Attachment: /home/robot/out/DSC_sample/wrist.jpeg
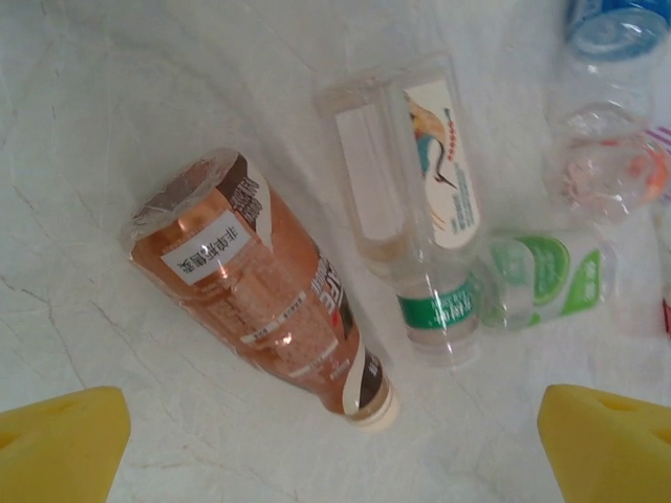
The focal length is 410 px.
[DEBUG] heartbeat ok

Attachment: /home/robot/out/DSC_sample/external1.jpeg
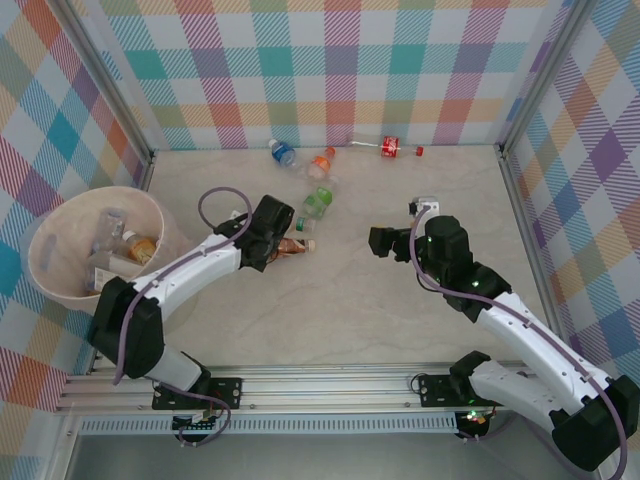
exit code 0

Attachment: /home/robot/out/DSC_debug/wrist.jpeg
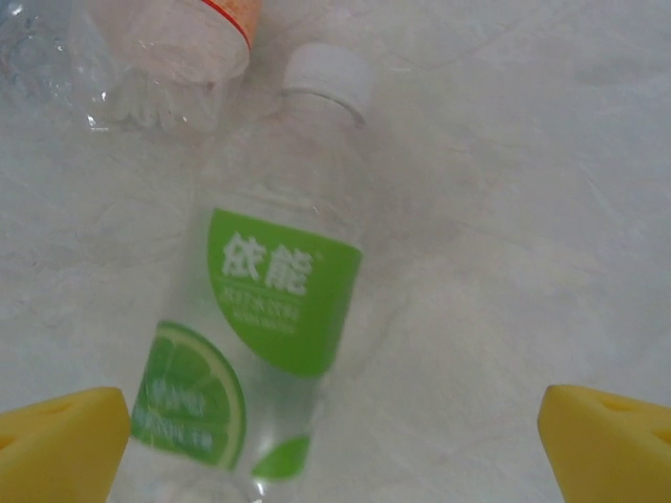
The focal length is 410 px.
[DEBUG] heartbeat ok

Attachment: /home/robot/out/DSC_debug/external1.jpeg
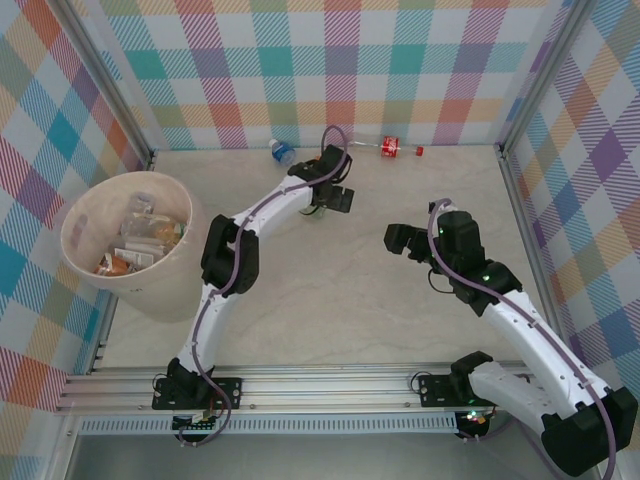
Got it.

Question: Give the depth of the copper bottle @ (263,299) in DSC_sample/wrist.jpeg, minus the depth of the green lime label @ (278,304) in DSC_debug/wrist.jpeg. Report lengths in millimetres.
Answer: 32 millimeters

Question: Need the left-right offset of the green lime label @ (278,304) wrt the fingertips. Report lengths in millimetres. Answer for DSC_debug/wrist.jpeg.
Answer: 15 millimeters left

